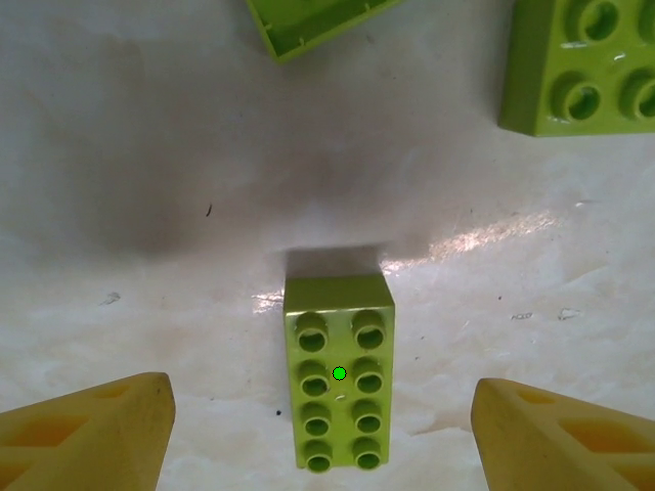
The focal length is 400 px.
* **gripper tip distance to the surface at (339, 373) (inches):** 1
